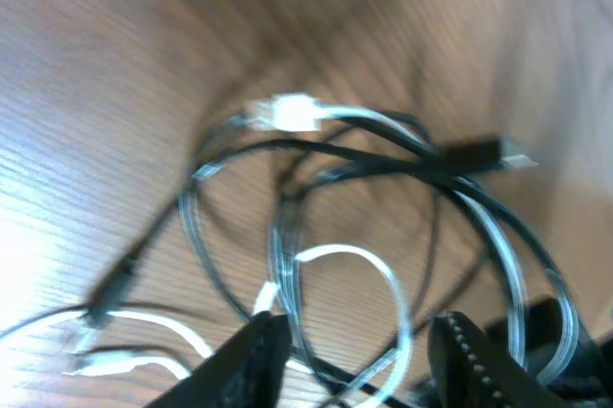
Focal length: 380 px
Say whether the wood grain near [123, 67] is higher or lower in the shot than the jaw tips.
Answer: higher
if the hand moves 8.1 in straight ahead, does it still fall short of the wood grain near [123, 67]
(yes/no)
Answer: no
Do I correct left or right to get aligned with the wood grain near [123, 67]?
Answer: left
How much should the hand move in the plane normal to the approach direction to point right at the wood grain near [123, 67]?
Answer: 3.7 in to the left, then 2.1 in up
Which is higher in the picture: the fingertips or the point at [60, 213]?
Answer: the point at [60, 213]
